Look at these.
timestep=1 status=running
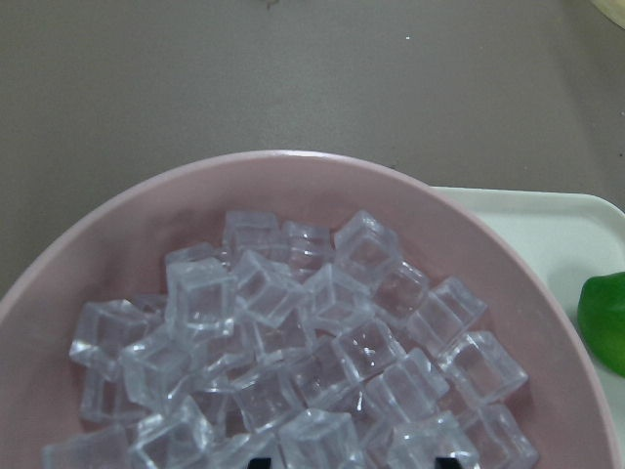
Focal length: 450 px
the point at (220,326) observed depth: 18.1 cm
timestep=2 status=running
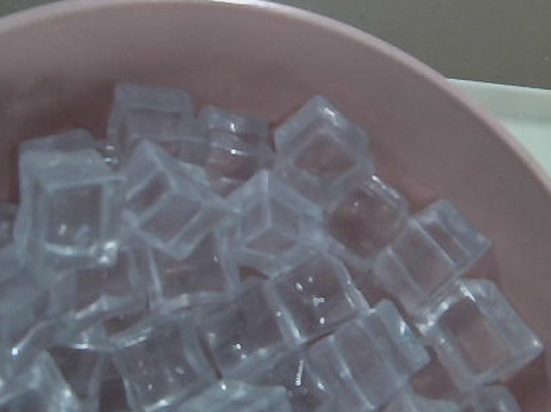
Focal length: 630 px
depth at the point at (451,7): 30.8 cm
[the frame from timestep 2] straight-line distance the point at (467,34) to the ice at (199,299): 20.3 cm
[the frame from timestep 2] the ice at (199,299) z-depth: 17.9 cm
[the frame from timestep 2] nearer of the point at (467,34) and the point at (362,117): the point at (362,117)
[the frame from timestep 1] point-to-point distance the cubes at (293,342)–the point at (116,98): 20.1 cm
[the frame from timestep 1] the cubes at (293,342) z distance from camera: 19.1 cm
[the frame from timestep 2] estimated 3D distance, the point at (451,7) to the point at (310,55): 15.0 cm
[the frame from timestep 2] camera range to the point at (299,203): 18.5 cm
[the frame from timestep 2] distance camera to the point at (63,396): 17.0 cm
